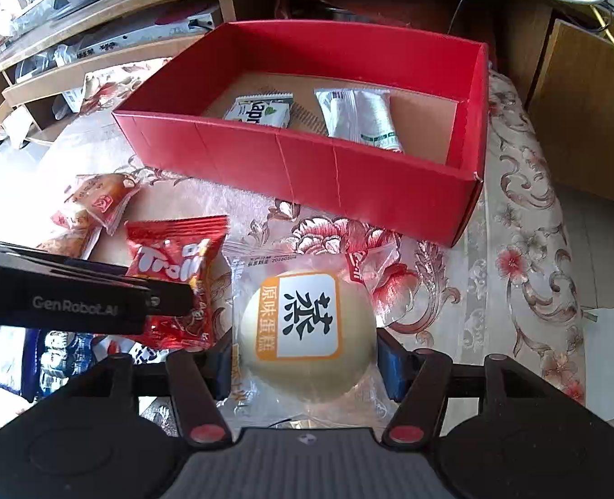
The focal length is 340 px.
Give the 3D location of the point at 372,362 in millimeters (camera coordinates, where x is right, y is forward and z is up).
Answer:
(23, 115, -40)

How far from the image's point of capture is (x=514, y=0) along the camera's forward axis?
0.319m

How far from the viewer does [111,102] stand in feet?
1.273

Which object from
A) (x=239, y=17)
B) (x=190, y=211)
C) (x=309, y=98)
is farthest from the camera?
(x=239, y=17)

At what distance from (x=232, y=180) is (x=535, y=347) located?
0.801 ft

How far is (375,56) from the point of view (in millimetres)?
289

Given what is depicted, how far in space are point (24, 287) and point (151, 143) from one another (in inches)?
8.30

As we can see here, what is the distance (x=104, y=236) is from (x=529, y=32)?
0.568 metres

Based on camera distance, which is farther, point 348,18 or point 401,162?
point 348,18

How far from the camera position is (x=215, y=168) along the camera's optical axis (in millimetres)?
249

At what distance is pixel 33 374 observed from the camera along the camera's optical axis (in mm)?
175

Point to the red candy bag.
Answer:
(177, 276)

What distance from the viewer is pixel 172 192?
270 millimetres

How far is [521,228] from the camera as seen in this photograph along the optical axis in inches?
8.33

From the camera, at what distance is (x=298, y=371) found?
0.107 meters

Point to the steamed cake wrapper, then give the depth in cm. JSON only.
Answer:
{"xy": [304, 330], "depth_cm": 11.2}

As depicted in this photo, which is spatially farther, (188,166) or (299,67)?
(299,67)

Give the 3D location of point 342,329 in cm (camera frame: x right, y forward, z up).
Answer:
(1.2, 11.1, -2.7)

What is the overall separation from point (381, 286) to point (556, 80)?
1.111 feet
